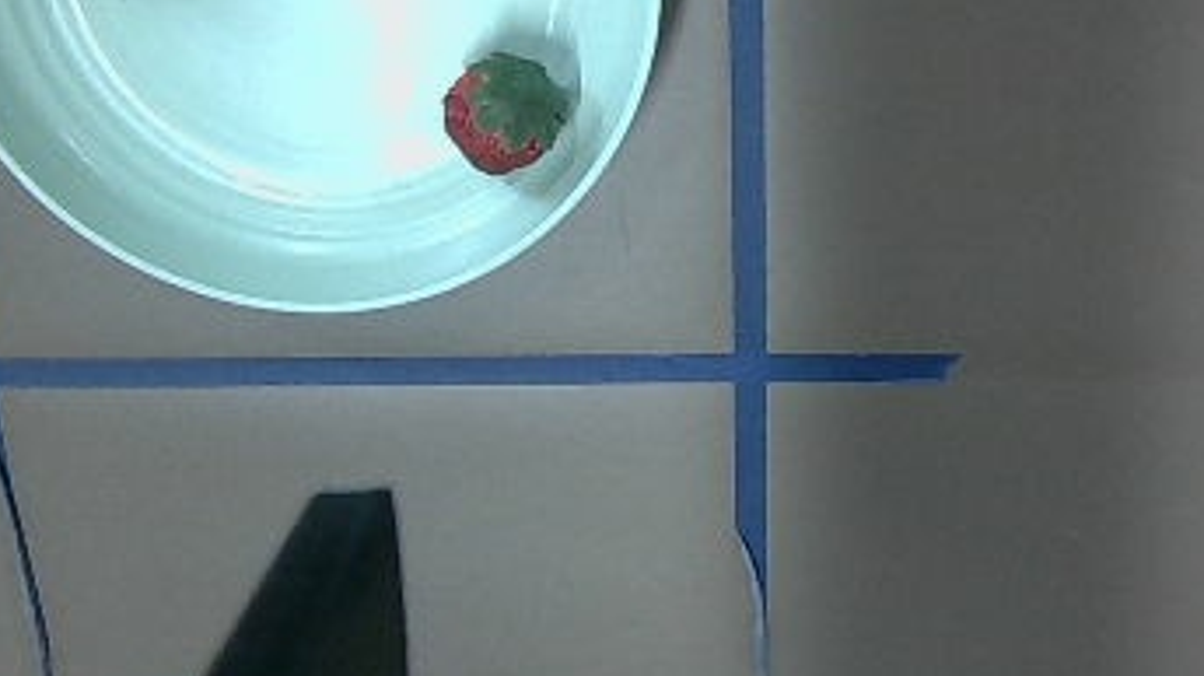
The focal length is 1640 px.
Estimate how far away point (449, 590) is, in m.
0.530
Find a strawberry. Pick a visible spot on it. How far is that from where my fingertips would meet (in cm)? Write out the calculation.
Where the fingertips would meet: pixel (887, 526), depth ≈ 15.9 cm
Strawberry: pixel (505, 106), depth ≈ 43.6 cm
Forward = object depth - fingertip depth = 43.6 - 15.9 = 27.7 cm
Right of the fingertips ≈ -8.2 cm
Down from the fingertips ≈ -4.4 cm
Distance = sqrt(forward^2 + right^2 + down^2) = sqrt(27.7^2 + (-8.2)^2 + (-4.4)^2) = 29.2 cm
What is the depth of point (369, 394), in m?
0.505
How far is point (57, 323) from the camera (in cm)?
49.8
